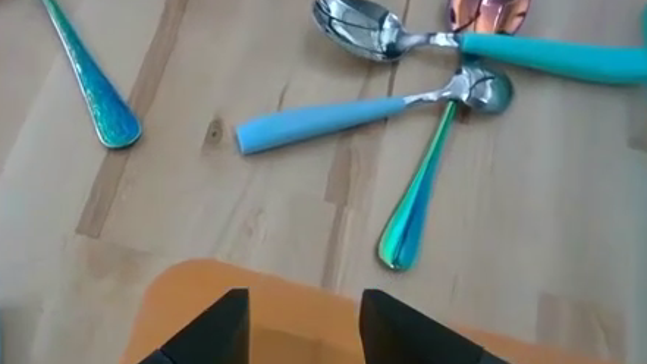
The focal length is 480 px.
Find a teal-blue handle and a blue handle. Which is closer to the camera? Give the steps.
Teal-blue handle: pixel (587, 62), depth ≈ 25.6 cm
Blue handle: pixel (280, 128), depth ≈ 23.2 cm
Depths: 23.2 < 25.6
Answer: blue handle
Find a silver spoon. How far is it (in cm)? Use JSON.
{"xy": [480, 87], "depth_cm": 25.3}
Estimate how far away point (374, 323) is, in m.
0.093
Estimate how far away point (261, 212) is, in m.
0.229
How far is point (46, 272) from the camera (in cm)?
21.3
